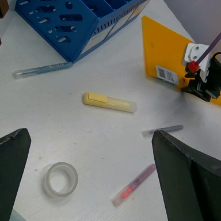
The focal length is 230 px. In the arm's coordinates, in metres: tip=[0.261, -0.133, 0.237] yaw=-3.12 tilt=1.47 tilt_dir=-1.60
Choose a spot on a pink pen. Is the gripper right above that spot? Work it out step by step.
Pink pen: at (133, 184)
Going straight down, the gripper lands at: (24, 197)
Gap right in the picture ≈ 0.184 m
Gap up in the picture ≈ 0.039 m
Picture right, in the arm's axes = (cos(yaw), sin(yaw)) = (cos(-3.12), sin(-3.12)) = (-1.000, -0.022)
Picture up, in the arm's axes = (-sin(yaw), cos(yaw)) = (0.022, -1.000)
Move = gap right × picture right + gap up × picture up = 0.184 × (-1.000, -0.022) + 0.039 × (0.022, -1.000) = (-0.183, -0.043) m
New position = tip + move = (0.261, -0.133) + (-0.183, -0.043) = (0.078, -0.176) m
Length of the move = √((-0.183)² + (-0.043)²) = 0.188 m
Lined up (within 0.02 m)? 0.188 ≥ 0.02, so no
